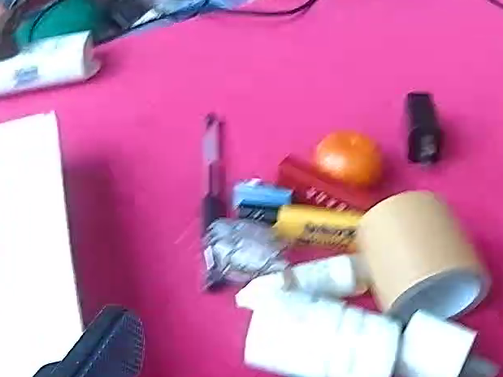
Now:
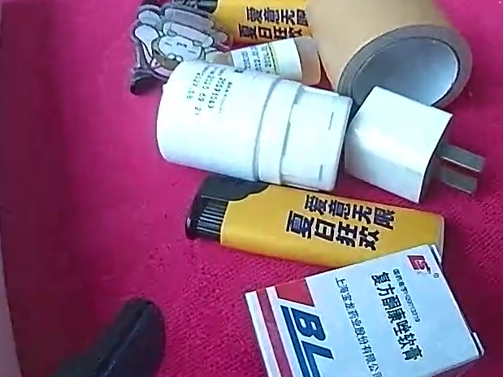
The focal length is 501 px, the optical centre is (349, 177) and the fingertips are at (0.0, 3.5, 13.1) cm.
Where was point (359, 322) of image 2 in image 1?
out of view
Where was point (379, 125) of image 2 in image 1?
[421, 347]
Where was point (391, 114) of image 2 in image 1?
[430, 337]
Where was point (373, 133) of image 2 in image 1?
[416, 353]
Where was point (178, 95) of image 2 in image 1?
[265, 322]
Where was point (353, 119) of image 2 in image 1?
[402, 341]
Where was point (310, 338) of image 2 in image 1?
out of view
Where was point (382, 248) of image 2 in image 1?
out of view
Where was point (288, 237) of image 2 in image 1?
out of view
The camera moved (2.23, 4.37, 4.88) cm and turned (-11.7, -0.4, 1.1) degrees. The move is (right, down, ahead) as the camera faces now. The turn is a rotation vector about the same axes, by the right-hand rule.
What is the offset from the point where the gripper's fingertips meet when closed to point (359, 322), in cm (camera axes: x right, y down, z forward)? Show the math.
In image 1: out of view, so can't triangulate
Depth ~ 11.8 cm
Right of the camera = (x - centre x) * depth / focal length = (359 - 349) * 11.8 / 501 = 0.2 cm
Down from the camera = (y - centre y) * depth / focal length = (322 - 177) * 11.8 / 501 = 3.4 cm
From the fingertips = (right, down, depth) - fingertips = (0.2, 3.4, 11.8) - (0.0, 3.5, 13.1) = (0.2, -0.1, -1.3) cm
Between the fingers? yes
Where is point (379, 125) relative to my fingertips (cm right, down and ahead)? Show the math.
In image 1: (421, 347)
Lens distortion: too large to triangulate
Depth ~ 15.5 cm
Right of the camera = (x - centre x) * depth / focal length = (379 - 349) * 15.5 / 501 = 0.9 cm
Down from the camera = (y - centre y) * depth / focal length = (125 - 177) * 15.5 / 501 = -1.6 cm
From the fingertips = (right, down, depth) - fingertips = (0.9, -1.6, 15.5) - (0.0, 3.5, 13.1) = (0.9, -5.1, 2.4) cm
Between the fingers? no
